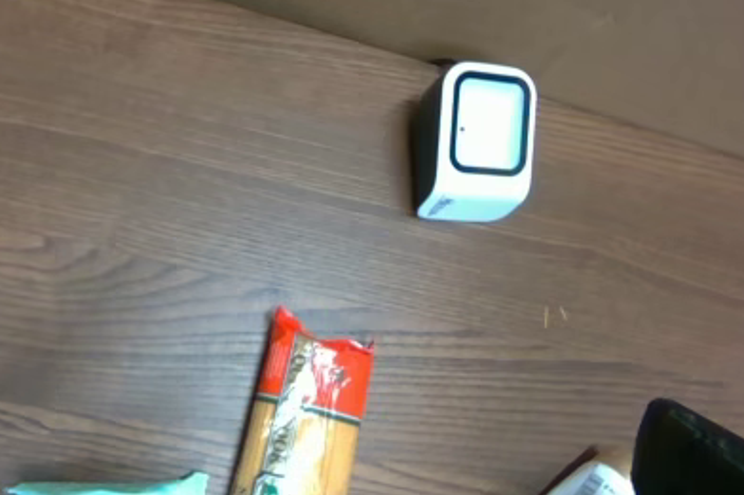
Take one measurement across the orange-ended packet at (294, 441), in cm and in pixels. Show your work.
Physical size ≈ 8.1 cm
Edge pixels: (247, 430), (352, 456)
Apparent size = √((352 − 247)² + (456 − 430)²) = 108 px
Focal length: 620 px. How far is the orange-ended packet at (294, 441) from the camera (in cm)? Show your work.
Depth = focal length × physical size / apparent size = 620 × 8.1 / 108 = 46.5 cm
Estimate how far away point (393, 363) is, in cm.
51.8
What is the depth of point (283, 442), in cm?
44.6
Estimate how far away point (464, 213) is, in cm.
55.1
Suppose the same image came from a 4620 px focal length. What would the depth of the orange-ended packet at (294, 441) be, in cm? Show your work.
Depth = focal length × physical size / apparent size = 4620 × 8.1 / 108 = 346.5 cm
